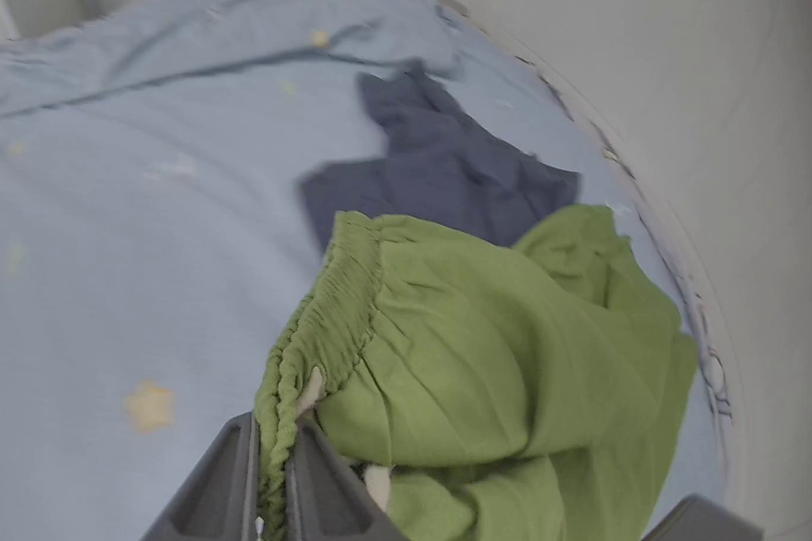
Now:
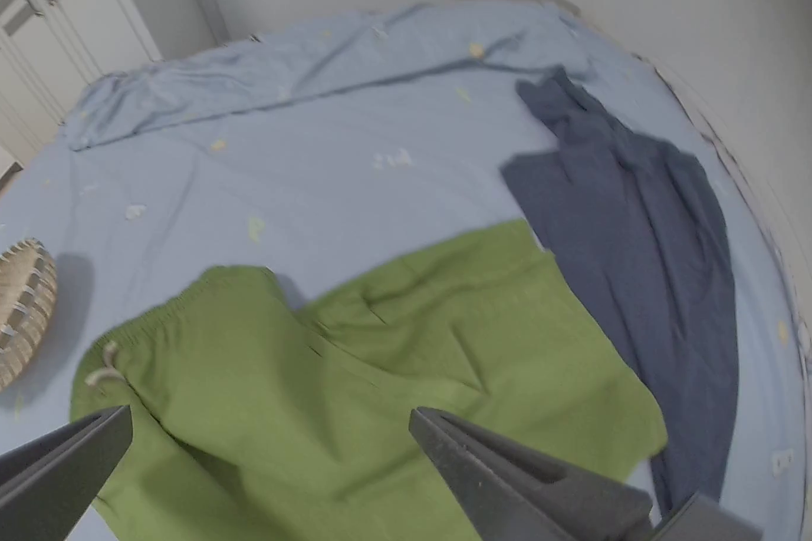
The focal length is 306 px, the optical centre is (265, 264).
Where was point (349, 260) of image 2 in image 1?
[88, 299]
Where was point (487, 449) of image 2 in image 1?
on the gripper
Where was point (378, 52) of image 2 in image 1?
[206, 38]
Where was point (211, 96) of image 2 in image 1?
[31, 86]
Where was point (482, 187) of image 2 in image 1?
[269, 205]
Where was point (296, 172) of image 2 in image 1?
[71, 184]
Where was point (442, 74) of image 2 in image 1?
[276, 65]
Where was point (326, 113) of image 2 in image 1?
[131, 109]
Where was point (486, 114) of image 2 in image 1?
[307, 111]
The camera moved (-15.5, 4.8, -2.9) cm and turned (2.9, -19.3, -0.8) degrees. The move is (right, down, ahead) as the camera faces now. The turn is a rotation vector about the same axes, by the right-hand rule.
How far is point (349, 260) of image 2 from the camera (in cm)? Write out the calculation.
Match in image 1: (88, 299)
Lens distortion: too large to triangulate
Depth ≈ 31.2 cm
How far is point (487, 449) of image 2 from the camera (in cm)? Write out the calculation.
Match in image 1: it moves with the camera, so can't triangulate
Depth ≈ 5.7 cm
